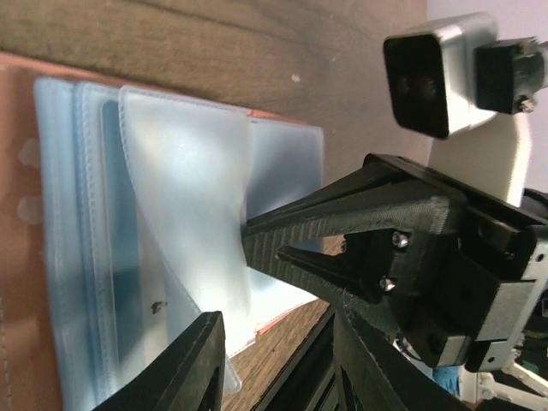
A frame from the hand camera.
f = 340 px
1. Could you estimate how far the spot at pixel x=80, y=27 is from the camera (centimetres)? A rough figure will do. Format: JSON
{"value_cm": 9}
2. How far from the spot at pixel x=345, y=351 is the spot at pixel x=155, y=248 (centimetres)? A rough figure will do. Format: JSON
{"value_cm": 6}
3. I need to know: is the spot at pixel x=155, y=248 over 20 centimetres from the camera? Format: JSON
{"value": false}
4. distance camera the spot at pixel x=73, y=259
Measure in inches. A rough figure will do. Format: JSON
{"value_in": 3}
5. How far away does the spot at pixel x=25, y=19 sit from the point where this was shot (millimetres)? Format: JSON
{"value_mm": 79}
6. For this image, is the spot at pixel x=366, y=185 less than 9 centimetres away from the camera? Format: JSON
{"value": false}
